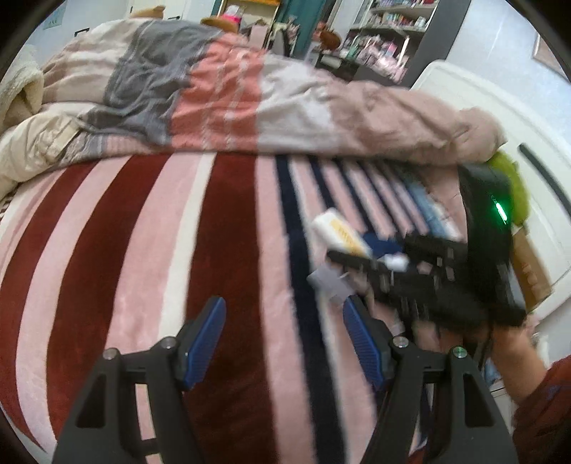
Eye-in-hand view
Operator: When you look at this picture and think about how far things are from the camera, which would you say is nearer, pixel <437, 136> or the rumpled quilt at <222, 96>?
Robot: The rumpled quilt at <222, 96>
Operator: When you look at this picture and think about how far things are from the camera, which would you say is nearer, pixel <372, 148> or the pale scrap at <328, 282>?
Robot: The pale scrap at <328, 282>
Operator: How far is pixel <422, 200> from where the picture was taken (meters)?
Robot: 0.491 m
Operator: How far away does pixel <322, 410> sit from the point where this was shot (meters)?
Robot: 0.152 m
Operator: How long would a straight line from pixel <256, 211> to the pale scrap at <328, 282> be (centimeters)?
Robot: 13.0 cm
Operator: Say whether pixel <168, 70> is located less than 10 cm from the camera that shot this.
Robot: No
